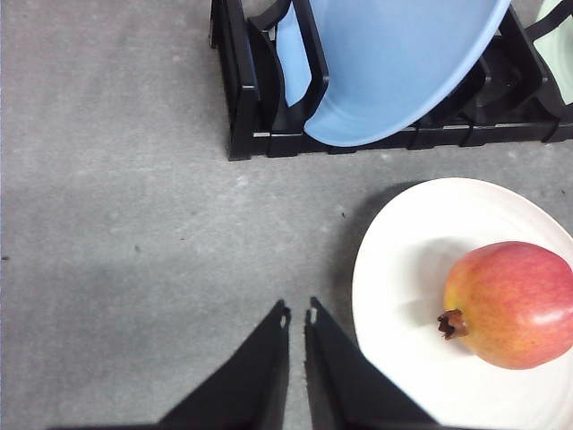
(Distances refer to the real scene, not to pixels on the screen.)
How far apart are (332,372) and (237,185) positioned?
22.8cm

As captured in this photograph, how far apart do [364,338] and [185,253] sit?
0.424 feet

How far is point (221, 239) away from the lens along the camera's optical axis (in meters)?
0.280

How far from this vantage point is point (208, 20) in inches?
14.05

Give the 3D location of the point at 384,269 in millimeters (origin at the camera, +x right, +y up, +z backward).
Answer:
(62, -39, -292)

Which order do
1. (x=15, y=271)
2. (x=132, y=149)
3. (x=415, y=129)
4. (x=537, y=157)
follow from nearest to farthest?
1. (x=15, y=271)
2. (x=132, y=149)
3. (x=415, y=129)
4. (x=537, y=157)

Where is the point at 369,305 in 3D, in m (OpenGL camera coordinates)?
(0.048, -0.062, -0.276)

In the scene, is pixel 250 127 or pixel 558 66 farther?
pixel 558 66

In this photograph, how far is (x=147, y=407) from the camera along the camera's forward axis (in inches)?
9.04

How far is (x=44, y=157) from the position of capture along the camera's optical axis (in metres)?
0.273

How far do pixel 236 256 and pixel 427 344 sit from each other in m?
0.144

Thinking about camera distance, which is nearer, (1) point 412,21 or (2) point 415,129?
(1) point 412,21

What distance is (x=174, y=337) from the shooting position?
248 mm

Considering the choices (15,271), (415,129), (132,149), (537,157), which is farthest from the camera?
(537,157)

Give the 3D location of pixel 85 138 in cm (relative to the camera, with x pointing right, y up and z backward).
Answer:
(-14.8, 5.3, -28.5)

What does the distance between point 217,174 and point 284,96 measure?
7.8cm

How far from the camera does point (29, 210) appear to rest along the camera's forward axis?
0.257m

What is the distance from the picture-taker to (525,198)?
14.22 inches

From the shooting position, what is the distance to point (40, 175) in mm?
267

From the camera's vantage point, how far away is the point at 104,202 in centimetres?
27.0

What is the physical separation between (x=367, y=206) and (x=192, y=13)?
0.226m

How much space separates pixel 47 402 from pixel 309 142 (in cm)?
23.3

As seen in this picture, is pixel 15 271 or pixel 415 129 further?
pixel 415 129
